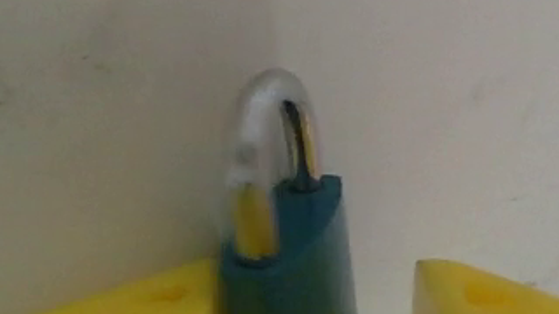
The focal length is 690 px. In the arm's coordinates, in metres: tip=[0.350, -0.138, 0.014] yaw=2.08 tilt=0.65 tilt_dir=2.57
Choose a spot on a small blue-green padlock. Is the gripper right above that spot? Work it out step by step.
Small blue-green padlock: at (289, 295)
Spot straight below the gripper: (326, 295)
Gap right in the image ≈ -0.010 m
Gap up in the image ≈ 0.007 m
Image right, in the arm's axes = (cos(yaw), sin(yaw)) = (cos(2.08), sin(2.08)) = (-0.487, 0.873)
Image up, in the arm's axes = (-sin(yaw), cos(yaw)) = (-0.873, -0.487)
Move = gap right × image right + gap up × image up = -0.010 × (-0.487, 0.873) + 0.007 × (-0.873, -0.487) = (-0.001, -0.012) m
New position = tip + move = (0.350, -0.138) + (-0.001, -0.012) = (0.349, -0.150) m
Length of the move = √((-0.001)² + (-0.012)²) = 0.012 m
Lined up (within 0.02 m)? 0.012 < 0.02, so yes
